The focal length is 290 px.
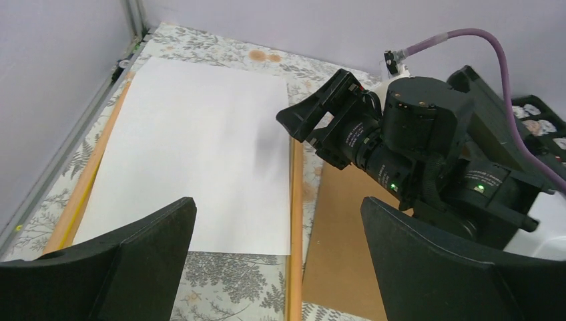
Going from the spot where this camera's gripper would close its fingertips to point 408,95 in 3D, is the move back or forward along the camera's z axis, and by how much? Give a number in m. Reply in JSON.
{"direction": "forward", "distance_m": 0.093}

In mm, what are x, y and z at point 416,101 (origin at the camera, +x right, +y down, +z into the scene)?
(109, -51, 236)

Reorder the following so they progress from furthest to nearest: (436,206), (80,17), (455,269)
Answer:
1. (80,17)
2. (436,206)
3. (455,269)

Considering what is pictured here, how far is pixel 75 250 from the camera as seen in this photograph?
0.256ft

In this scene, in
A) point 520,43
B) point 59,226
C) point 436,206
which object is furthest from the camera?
point 520,43

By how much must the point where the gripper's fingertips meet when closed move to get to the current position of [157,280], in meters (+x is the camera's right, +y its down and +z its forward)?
(-0.043, 0.023, -0.047)

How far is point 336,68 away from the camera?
0.69 m

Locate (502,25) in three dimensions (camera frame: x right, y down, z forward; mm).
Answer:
(449, -283, 584)

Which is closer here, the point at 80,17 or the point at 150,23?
the point at 80,17

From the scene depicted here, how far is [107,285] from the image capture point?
0.07m

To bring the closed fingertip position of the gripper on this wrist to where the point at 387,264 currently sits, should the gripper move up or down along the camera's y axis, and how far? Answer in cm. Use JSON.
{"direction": "down", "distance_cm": 2.1}

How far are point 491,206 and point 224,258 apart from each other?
1.077ft

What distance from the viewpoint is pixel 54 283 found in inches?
2.23

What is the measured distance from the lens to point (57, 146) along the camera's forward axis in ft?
1.55

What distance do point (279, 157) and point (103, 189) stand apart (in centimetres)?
28.5

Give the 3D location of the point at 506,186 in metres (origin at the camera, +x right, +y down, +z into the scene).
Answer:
(0.190, 0.020, 0.243)

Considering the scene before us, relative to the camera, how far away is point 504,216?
0.22 m

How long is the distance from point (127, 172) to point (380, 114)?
388 millimetres

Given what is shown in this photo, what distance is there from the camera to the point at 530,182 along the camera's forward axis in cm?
24.2

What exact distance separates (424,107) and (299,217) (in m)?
0.27

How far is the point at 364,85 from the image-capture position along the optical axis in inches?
26.74

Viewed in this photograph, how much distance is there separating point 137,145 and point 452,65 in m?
0.70

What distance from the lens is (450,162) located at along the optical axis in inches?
10.27

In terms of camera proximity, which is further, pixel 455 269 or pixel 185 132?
pixel 185 132

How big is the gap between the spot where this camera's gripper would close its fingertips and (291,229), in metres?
0.31

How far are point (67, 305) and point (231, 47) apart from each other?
2.211 feet

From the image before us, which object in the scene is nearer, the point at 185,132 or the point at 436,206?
the point at 436,206
